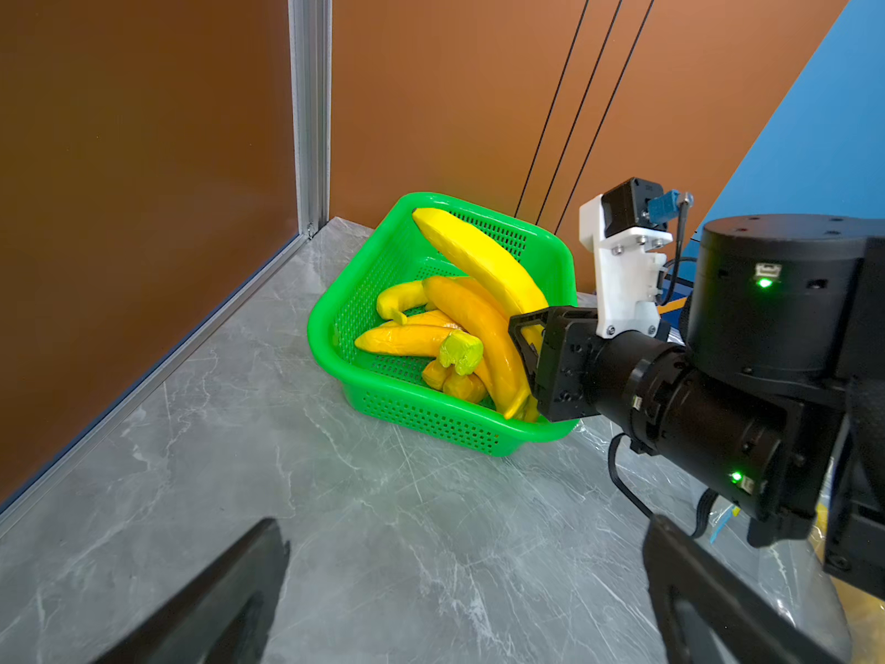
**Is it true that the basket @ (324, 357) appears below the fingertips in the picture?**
no

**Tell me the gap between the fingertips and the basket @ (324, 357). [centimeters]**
23.7

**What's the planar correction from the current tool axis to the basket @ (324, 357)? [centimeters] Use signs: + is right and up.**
(-11.5, -7.0)

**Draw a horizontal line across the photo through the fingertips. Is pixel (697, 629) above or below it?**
below

